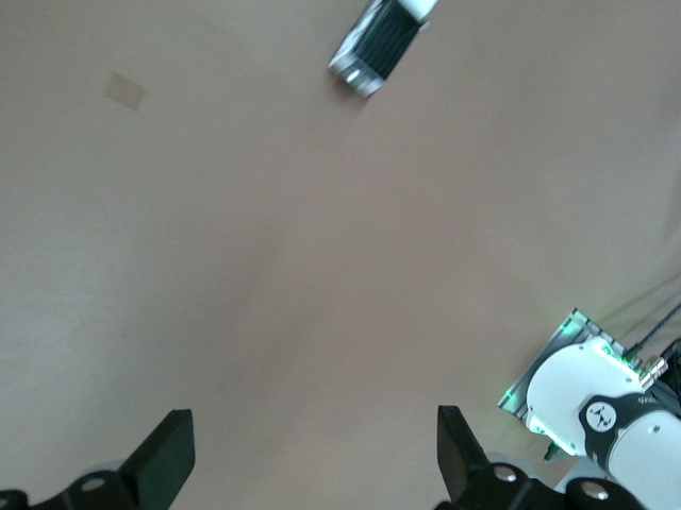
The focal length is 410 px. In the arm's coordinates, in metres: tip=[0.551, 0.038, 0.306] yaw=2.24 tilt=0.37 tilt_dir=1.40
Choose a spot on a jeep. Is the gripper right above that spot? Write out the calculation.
Jeep: at (380, 43)
Going straight down, the gripper lands at: (261, 221)
Error right in the image ~ 0.123 m
Error up in the image ~ 0.169 m
Image right, in the arm's axes = (cos(yaw), sin(yaw)) = (cos(2.24), sin(2.24)) = (-0.620, 0.784)
Image up, in the arm's axes = (-sin(yaw), cos(yaw)) = (-0.784, -0.620)
Move = error right * image right + error up * image up = 0.123 * (-0.620, 0.784) + 0.169 * (-0.784, -0.620) = (-0.209, -0.008) m
Goal = tip + move = (0.551, 0.038) + (-0.209, -0.008) = (0.342, 0.030) m
Length of the move = sqrt((-0.209)**2 + (-0.008)**2) = 0.209 m
Lined up (within 0.02 m)? 0.209 >= 0.02, so no
